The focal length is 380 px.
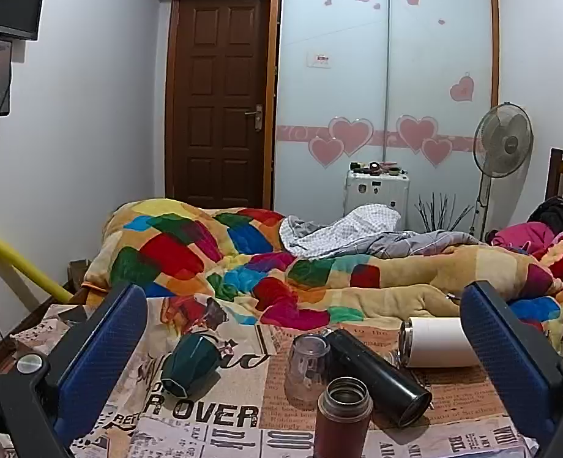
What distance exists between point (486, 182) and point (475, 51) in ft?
3.023

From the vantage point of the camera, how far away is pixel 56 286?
1467mm

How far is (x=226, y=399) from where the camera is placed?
513 millimetres

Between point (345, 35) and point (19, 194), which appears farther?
point (345, 35)

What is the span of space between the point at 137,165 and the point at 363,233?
2.084m

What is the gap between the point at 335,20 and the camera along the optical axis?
6.896 feet

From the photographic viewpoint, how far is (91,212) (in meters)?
2.047

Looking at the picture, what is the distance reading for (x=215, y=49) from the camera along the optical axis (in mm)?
2762

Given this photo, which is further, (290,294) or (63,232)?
(63,232)

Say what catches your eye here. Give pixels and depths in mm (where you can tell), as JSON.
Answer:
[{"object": "white tumbler", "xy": [438, 341], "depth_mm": 525}, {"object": "clear glass", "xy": [306, 368]}, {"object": "maroon flask", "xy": [343, 421], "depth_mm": 353}, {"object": "black flask", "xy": [380, 378], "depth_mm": 476}, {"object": "dark green cup", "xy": [190, 365], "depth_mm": 507}, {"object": "patchwork quilt", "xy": [278, 267], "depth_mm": 1093}]

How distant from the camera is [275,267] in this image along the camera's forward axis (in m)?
1.093

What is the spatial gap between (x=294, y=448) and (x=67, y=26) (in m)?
2.000

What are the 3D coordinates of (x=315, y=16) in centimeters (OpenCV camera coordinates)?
(20.4, -133.6, 210.2)

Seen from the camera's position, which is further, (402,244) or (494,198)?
(494,198)

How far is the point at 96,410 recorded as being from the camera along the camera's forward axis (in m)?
0.088

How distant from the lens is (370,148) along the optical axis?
7.637 feet

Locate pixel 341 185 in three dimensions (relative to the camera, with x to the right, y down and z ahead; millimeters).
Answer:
(386, -281, 2408)

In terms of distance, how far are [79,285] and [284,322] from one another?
148.8 centimetres
